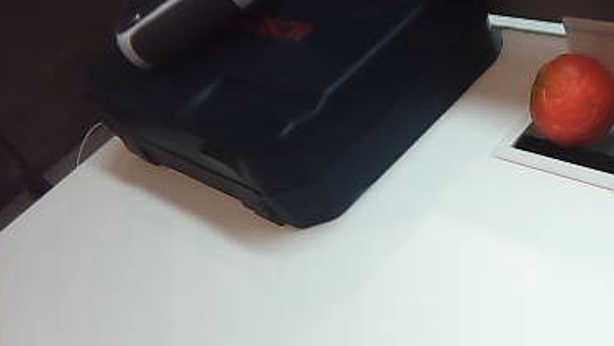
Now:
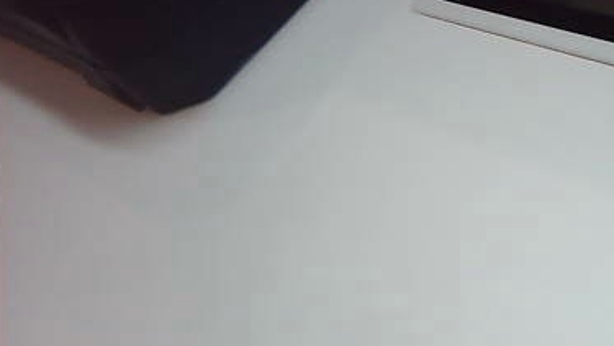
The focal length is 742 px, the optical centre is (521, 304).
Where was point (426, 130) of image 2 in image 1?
[504, 243]
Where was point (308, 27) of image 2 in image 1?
[412, 166]
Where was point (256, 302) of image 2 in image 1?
out of view
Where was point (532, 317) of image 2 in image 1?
out of view
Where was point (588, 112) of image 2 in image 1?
out of view
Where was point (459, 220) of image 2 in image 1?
[529, 308]
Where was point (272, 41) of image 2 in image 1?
[385, 176]
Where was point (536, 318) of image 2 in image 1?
out of view
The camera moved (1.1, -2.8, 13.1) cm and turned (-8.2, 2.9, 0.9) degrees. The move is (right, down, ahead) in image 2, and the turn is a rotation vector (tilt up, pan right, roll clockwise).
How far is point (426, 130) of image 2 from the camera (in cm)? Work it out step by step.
In image 1: (504, 243)
Lens distortion: small
Corrected for the turn = (504, 243) rotated by (8.2, -2.9, -0.9) degrees = (464, 134)
Disparity in x = 464 - 426 = 38 px
Pixels from centre = 464 - 521 = -57 px
Depth = (focal length * move right - pixels from centre * move ahead) / disparity = (742 * 1.1 - (-57) * 13.1) / 38 = (816.2 - (-746.7)) / 38 = 1562.9 / 38 = 41.1 cm
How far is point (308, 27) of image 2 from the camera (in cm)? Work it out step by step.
In image 1: (412, 166)
Lens distortion: small
Corrected for the turn = (412, 166) rotated by (8.2, -2.9, -0.9) degrees = (365, 53)
Disparity in x = 365 - 308 = 57 px
Pixels from centre = 365 - 521 = -156 px
Depth = (focal length * move right - pixels from centre * move ahead) / disparity = (742 * 1.1 - (-156) * 13.1) / 57 = (816.2 - (-2043.6)) / 57 = 2859.8 / 57 = 50.2 cm
